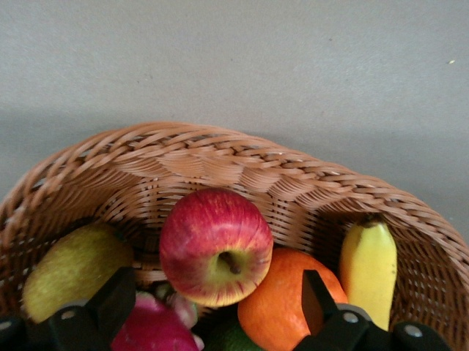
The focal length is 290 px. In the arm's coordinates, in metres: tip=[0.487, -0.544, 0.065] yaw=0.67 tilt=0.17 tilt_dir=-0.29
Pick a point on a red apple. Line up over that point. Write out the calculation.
Red apple: pixel (216, 246)
Spot straight below the gripper: (218, 284)
Gap right in the image: about 0.000 m
Gap up in the image: about 0.026 m
Image right, in the arm's axes = (cos(yaw), sin(yaw)) = (cos(0.67), sin(0.67)) = (0.784, 0.621)
Image up, in the arm's axes = (-sin(yaw), cos(yaw)) = (-0.621, 0.784)
Move = gap right * image right + gap up * image up = 0.000 * (0.784, 0.621) + 0.026 * (-0.621, 0.784) = (-0.016, 0.020) m
Target = tip + move = (0.487, -0.544) + (-0.016, 0.020) = (0.471, -0.524) m
Length of the move = sqrt((-0.016)^2 + 0.020^2) = 0.026 m
Lined up before moving (within 0.02 m)? 0.026 >= 0.02, so no
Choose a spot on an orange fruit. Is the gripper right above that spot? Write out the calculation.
Orange fruit: pixel (283, 307)
Spot straight below the gripper: (218, 284)
Gap right in the image: about 0.039 m
Gap up in the image: about -0.021 m
Image right, in the arm's axes = (cos(yaw), sin(yaw)) = (cos(0.67), sin(0.67)) = (0.784, 0.621)
Image up, in the arm's axes = (-sin(yaw), cos(yaw)) = (-0.621, 0.784)
Move = gap right * image right + gap up * image up = 0.039 * (0.784, 0.621) + (-0.021) * (-0.621, 0.784) = (0.044, 0.008) m
Target = tip + move = (0.487, -0.544) + (0.044, 0.008) = (0.531, -0.536) m
Length of the move = sqrt(0.044^2 + 0.008^2) = 0.045 m
Lined up (within 0.02 m)? 0.045 >= 0.02, so no
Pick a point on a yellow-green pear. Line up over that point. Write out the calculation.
Yellow-green pear: pixel (73, 267)
Spot straight below the gripper: (218, 284)
Gap right in the image: about -0.082 m
Gap up in the image: about 0.013 m
Image right, in the arm's axes = (cos(yaw), sin(yaw)) = (cos(0.67), sin(0.67)) = (0.784, 0.621)
Image up, in the arm's axes = (-sin(yaw), cos(yaw)) = (-0.621, 0.784)
Move = gap right * image right + gap up * image up = -0.082 * (0.784, 0.621) + 0.013 * (-0.621, 0.784) = (-0.072, -0.041) m
Target = tip + move = (0.487, -0.544) + (-0.072, -0.041) = (0.415, -0.585) m
Length of the move = sqrt((-0.072)^2 + (-0.041)^2) = 0.083 m
Lined up before moving (within 0.02 m)? 0.083 >= 0.02, so no
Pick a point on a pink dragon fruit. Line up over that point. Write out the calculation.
Pink dragon fruit: pixel (150, 328)
Spot straight below the gripper: (218, 284)
Gap right in the image: about -0.041 m
Gap up in the image: about -0.028 m
Image right, in the arm's axes = (cos(yaw), sin(yaw)) = (cos(0.67), sin(0.67)) = (0.784, 0.621)
Image up, in the arm's axes = (-sin(yaw), cos(yaw)) = (-0.621, 0.784)
Move = gap right * image right + gap up * image up = -0.041 * (0.784, 0.621) + (-0.028) * (-0.621, 0.784) = (-0.015, -0.047) m
Target = tip + move = (0.487, -0.544) + (-0.015, -0.047) = (0.472, -0.591) m
Length of the move = sqrt((-0.015)^2 + (-0.047)^2) = 0.049 m
Lined up before moving (within 0.02 m)? 0.049 >= 0.02, so no
